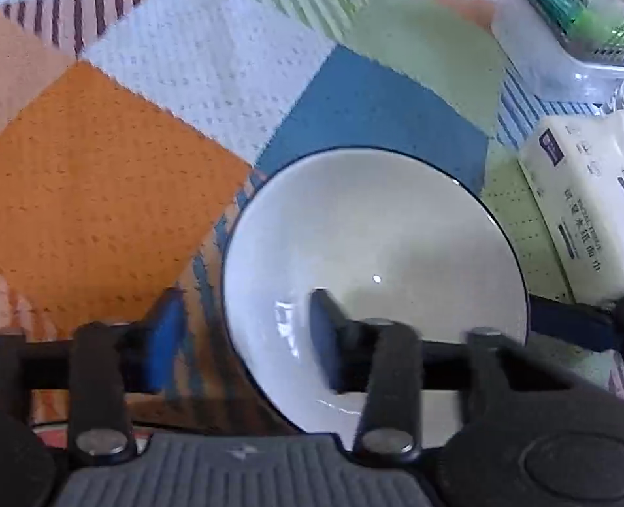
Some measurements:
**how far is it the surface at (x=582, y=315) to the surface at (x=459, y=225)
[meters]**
Roughly 0.08 m.

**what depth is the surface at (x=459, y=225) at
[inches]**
7 in or so.

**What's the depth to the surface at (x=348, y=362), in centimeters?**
It's roughly 10 cm from the lens.

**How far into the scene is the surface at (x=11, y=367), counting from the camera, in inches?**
Roughly 3 in.

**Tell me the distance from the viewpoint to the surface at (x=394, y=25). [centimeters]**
About 33 cm from the camera.

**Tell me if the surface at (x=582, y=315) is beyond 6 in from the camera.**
yes

